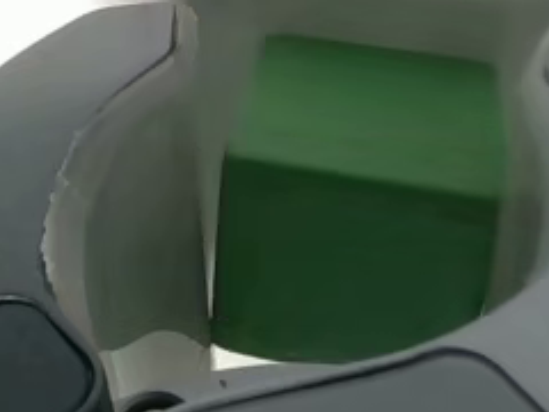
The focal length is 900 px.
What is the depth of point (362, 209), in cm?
12.0
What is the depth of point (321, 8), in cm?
15.6
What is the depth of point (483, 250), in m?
0.12
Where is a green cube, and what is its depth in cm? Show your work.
Position in the image: (362, 165)
Edge pixels: (222, 188), (496, 227)
Apparent span = sqrt((496 - 222)^2 + (227 - 188)^2) = 277 px
Actual span ≈ 3.7 cm
Depth = focal length * actual span / apparent span = 900 * 3.7 / 277 = 12.0 cm
